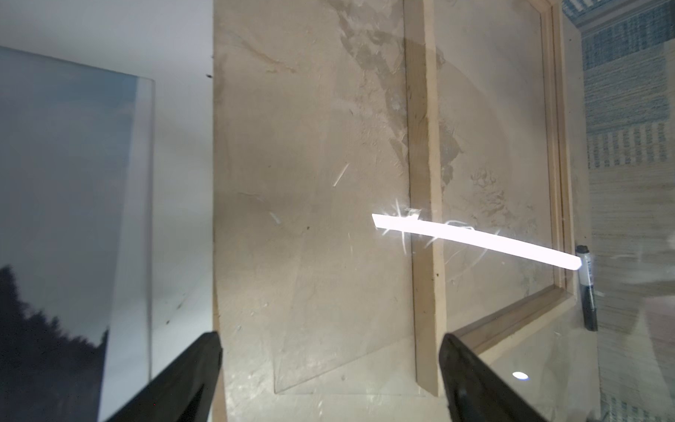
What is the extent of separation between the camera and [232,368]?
13.4 centimetres

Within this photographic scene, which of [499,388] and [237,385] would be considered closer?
[499,388]

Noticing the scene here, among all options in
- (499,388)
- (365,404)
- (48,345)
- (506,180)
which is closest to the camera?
(499,388)

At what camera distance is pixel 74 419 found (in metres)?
0.099

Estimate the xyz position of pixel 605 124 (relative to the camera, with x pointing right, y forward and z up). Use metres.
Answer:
(0.547, 0.525, 0.165)

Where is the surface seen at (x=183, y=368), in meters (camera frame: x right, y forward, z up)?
(-0.046, 0.074, -0.044)

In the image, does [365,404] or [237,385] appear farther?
[365,404]

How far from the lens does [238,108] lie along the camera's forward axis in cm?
13.8

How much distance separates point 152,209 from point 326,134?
108mm

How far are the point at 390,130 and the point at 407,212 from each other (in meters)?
0.066

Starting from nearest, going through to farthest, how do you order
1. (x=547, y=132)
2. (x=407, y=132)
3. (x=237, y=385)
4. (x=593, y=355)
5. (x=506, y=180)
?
(x=237, y=385) < (x=407, y=132) < (x=506, y=180) < (x=547, y=132) < (x=593, y=355)

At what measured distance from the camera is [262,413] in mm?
143

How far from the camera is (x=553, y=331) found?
385 mm

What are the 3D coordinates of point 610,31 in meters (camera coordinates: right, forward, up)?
(0.548, 0.513, 0.336)

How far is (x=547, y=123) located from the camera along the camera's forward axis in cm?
39.4

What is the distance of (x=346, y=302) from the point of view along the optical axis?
176mm

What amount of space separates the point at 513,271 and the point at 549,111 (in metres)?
0.253

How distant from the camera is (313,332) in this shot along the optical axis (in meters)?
0.161

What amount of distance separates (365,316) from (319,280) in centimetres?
4.9

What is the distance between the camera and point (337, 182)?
6.85 inches

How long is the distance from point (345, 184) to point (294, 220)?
4.6 cm

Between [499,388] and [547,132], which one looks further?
[547,132]

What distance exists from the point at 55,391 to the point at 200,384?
70 millimetres
